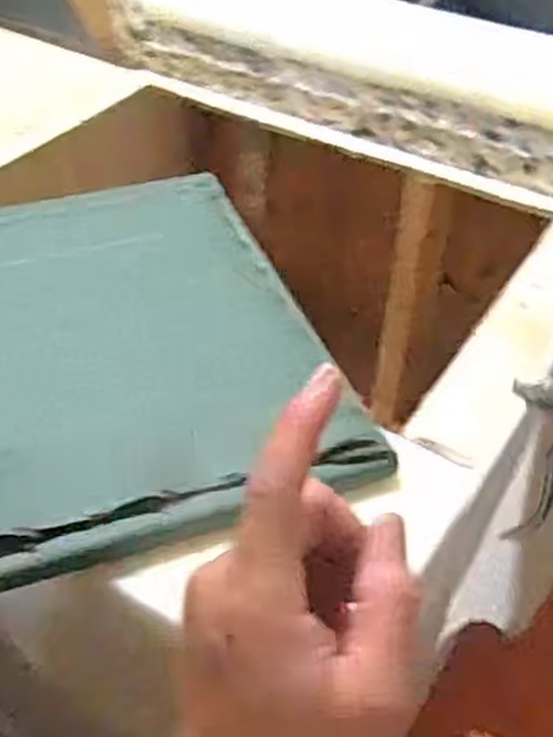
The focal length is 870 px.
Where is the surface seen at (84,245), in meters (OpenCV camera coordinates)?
(-0.143, -0.092, 0.645)

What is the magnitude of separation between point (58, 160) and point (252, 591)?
86.5 cm

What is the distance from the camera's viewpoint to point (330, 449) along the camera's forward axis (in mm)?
508

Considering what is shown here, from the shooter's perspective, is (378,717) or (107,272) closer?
(378,717)

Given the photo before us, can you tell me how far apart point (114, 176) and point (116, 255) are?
0.54 metres

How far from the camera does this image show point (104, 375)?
1.852 ft

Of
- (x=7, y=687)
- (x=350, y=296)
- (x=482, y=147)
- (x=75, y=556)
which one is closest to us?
(x=75, y=556)

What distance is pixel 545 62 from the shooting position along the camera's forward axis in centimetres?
103.6

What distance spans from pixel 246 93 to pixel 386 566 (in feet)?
2.81

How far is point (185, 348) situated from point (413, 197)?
1.678 ft

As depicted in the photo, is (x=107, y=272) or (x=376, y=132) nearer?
(x=107, y=272)

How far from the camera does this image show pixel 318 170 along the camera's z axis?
1359 millimetres

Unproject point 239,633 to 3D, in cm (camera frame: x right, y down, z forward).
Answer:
(-1.3, 9.0, 29.7)

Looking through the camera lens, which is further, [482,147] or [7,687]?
[482,147]

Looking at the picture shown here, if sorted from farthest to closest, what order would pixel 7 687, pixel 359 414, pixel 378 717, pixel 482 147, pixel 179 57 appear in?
pixel 179 57 → pixel 482 147 → pixel 7 687 → pixel 359 414 → pixel 378 717

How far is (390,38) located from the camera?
1.11m

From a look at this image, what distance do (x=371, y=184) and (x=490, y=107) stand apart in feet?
1.44

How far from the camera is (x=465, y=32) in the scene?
43.76 inches

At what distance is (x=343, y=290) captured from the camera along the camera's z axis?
142.0 cm

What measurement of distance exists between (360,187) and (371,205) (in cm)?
3.3

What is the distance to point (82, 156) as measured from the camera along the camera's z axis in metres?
1.08

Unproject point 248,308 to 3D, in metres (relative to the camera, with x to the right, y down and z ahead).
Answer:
(-0.019, -0.042, 0.602)

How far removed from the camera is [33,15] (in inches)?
95.83
